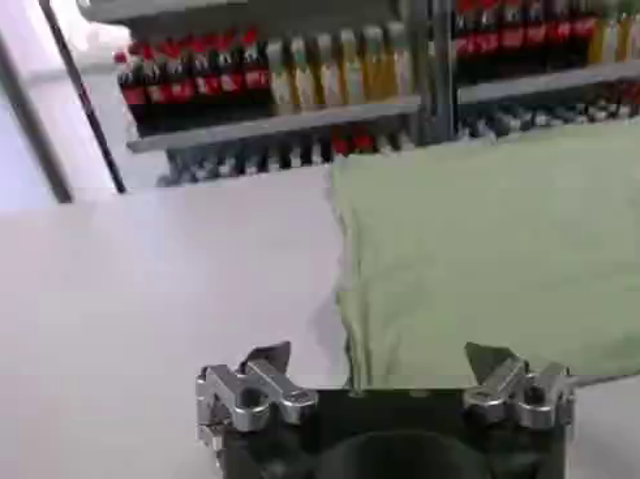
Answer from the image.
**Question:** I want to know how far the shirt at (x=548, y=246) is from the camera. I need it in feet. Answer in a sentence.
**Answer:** Measured from the camera, the shirt at (x=548, y=246) is 1.2 feet away.

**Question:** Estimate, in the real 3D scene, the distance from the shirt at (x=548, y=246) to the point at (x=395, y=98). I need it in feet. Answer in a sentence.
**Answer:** Between the shirt at (x=548, y=246) and the point at (x=395, y=98), the distance is 3.4 feet.

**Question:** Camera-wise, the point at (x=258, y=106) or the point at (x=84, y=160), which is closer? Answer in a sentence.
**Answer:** Comparing the point at (x=258, y=106) and the point at (x=84, y=160), the smaller distance from the camera belongs to the point at (x=258, y=106).

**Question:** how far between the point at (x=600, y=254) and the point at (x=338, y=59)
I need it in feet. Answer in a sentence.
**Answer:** Measured point to point, the point at (x=600, y=254) and the point at (x=338, y=59) are 3.5 feet apart.

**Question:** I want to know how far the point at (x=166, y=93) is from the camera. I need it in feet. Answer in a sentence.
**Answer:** The point at (x=166, y=93) lies at roughly 4.2 feet from the camera.

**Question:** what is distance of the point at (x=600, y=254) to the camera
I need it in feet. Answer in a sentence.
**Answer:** From the look of it, the point at (x=600, y=254) is 1.1 feet from the camera.

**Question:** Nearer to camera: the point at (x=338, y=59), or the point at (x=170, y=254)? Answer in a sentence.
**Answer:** In the comparison between the point at (x=338, y=59) and the point at (x=170, y=254), the closer to the camera is the point at (x=170, y=254).

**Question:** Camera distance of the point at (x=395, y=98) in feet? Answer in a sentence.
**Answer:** Along the camera's viewing axis, the point at (x=395, y=98) is 4.2 feet out.

